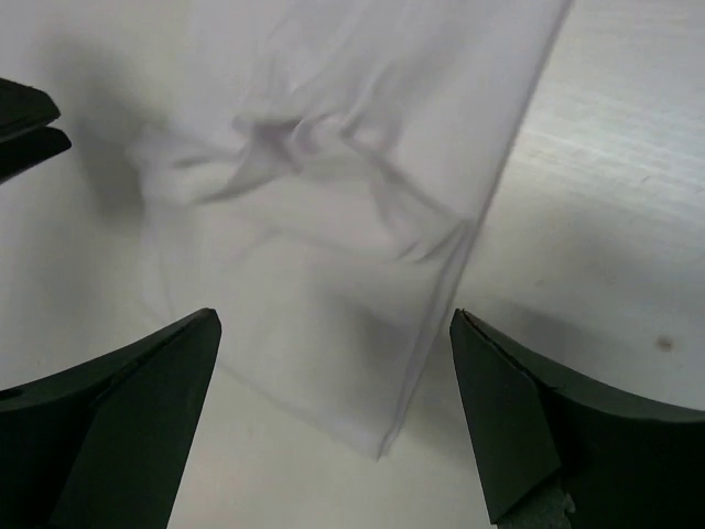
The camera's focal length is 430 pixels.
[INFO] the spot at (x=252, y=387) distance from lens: 0.301 m
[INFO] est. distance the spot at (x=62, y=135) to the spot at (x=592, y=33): 0.315 m
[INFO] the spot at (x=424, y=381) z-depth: 0.238 m
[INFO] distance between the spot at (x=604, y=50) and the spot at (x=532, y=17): 0.034 m
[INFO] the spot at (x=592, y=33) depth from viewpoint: 0.180 m
